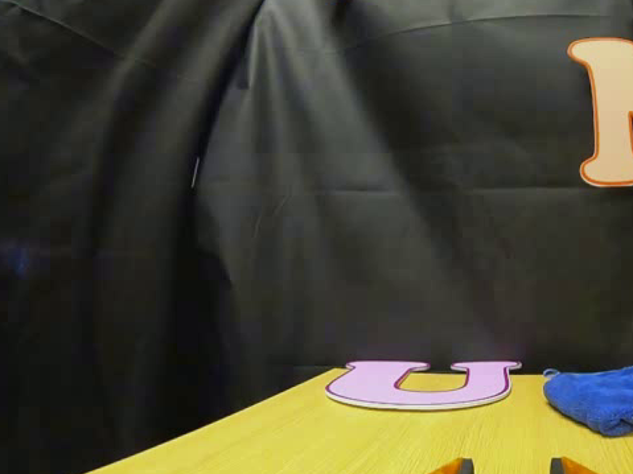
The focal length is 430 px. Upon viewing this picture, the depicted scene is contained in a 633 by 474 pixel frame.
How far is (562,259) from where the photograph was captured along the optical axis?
631mm

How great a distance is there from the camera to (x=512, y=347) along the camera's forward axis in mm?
679

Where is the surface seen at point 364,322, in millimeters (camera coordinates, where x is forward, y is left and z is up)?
(809, -89, -188)

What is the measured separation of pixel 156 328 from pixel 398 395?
49.6cm

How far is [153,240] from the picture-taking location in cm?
80.5

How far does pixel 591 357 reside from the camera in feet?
1.96

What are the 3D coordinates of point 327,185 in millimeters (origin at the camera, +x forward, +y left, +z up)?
(876, -18, 118)

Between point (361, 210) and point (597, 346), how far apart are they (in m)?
0.54

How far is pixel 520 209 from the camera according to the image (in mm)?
674

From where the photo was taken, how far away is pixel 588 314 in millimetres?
603

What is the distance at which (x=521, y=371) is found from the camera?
67.0 cm

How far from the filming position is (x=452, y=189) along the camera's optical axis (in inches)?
29.47

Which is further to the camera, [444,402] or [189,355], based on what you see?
[189,355]

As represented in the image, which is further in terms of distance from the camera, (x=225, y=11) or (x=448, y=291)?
(x=225, y=11)

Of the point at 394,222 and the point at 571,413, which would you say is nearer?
the point at 571,413

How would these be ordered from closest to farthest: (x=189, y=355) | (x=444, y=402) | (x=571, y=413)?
1. (x=571, y=413)
2. (x=444, y=402)
3. (x=189, y=355)

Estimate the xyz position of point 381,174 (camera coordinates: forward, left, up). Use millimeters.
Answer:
(831, -124, 139)

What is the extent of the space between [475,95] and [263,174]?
45.8cm

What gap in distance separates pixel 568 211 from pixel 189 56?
88.2 centimetres

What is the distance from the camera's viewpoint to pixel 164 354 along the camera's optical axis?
2.580 feet

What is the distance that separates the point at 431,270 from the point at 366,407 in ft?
1.10

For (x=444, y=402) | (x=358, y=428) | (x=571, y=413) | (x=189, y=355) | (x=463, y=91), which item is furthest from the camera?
(x=189, y=355)

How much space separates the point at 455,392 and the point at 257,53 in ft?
3.03
